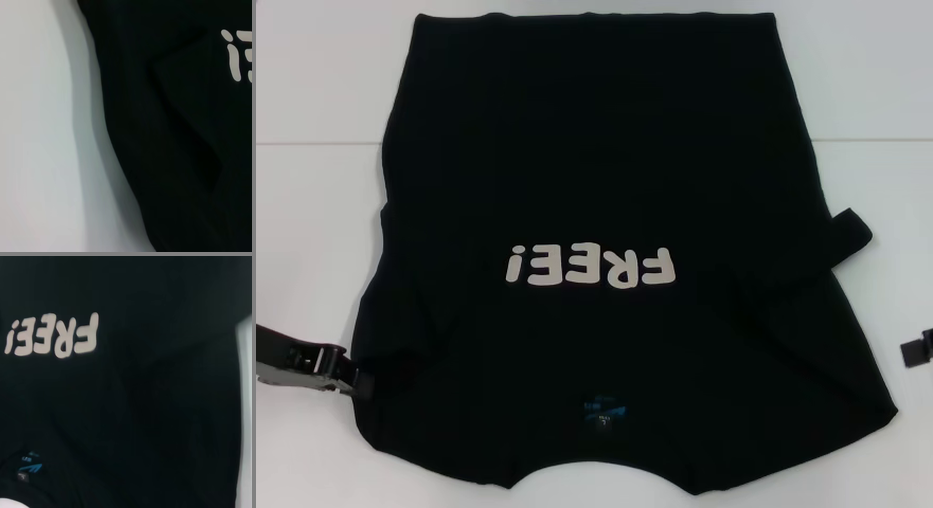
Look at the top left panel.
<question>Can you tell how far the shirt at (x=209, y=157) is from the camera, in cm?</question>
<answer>The camera is 22.4 centimeters from the shirt at (x=209, y=157).</answer>
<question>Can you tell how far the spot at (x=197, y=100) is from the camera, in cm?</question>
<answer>The camera is 23.3 centimeters from the spot at (x=197, y=100).</answer>
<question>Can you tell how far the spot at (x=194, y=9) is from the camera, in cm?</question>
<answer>The camera is 27.6 centimeters from the spot at (x=194, y=9).</answer>
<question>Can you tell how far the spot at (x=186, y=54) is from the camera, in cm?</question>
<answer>The camera is 24.2 centimeters from the spot at (x=186, y=54).</answer>
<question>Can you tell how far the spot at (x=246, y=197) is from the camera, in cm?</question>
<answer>The camera is 24.8 centimeters from the spot at (x=246, y=197).</answer>
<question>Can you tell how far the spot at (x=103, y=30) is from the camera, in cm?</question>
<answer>The camera is 21.5 centimeters from the spot at (x=103, y=30).</answer>
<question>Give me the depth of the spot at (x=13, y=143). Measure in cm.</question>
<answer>The depth is 17.7 centimeters.</answer>
